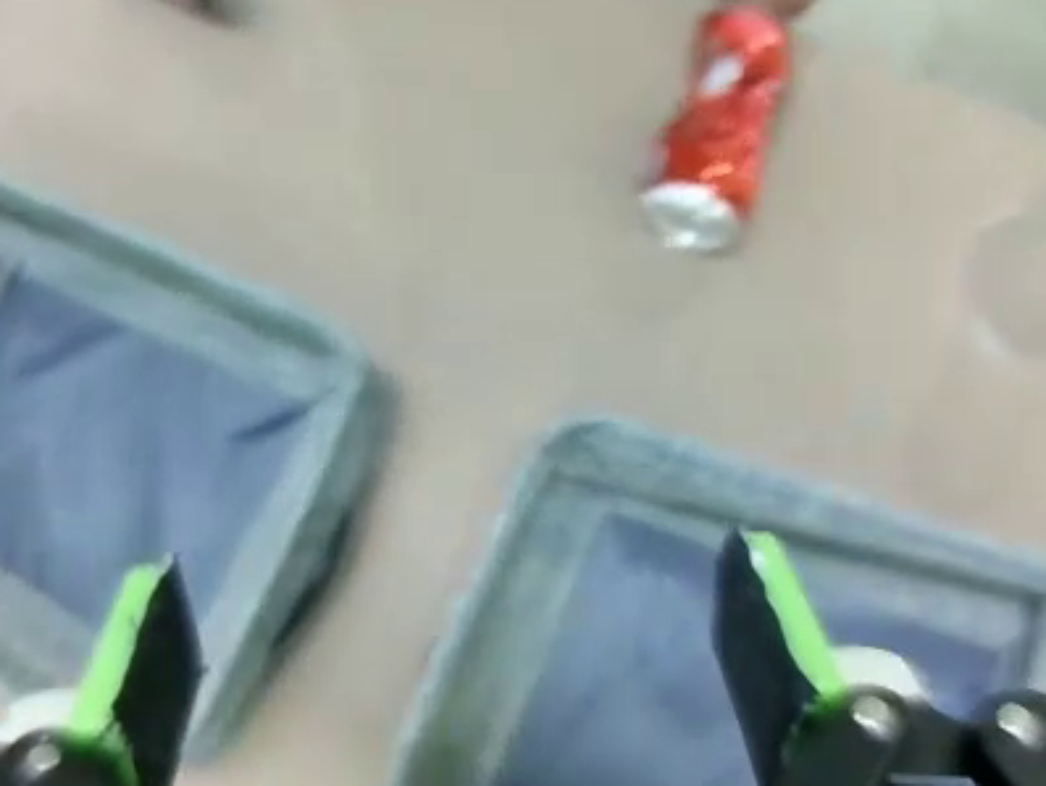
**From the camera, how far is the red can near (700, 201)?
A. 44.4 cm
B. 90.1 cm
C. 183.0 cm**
A. 44.4 cm

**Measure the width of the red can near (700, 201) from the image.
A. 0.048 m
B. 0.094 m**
A. 0.048 m

